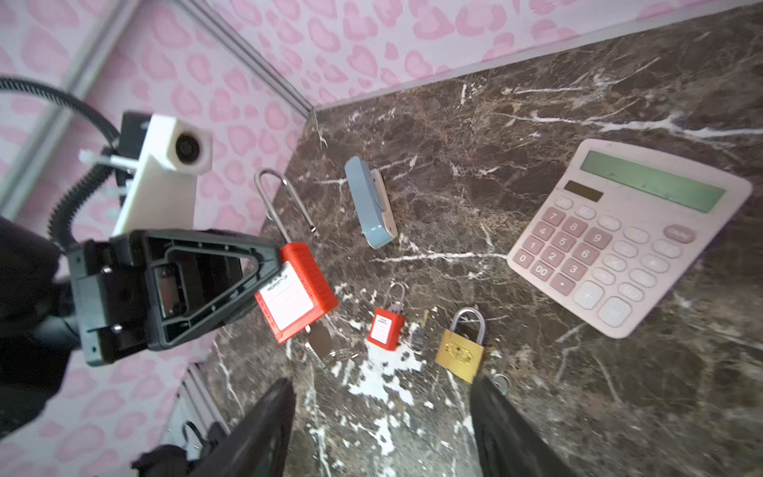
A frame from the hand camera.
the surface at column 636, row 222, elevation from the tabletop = 2.6 centimetres
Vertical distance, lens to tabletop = 33.0 centimetres
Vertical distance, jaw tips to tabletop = 24.4 centimetres
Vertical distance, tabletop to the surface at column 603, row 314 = 1.7 centimetres
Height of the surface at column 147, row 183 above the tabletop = 30.2 centimetres
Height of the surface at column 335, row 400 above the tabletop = 0.0 centimetres
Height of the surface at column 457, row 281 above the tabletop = 0.0 centimetres
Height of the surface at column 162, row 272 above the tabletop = 28.3 centimetres
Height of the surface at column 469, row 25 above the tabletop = 4.7 centimetres
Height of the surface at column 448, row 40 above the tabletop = 3.7 centimetres
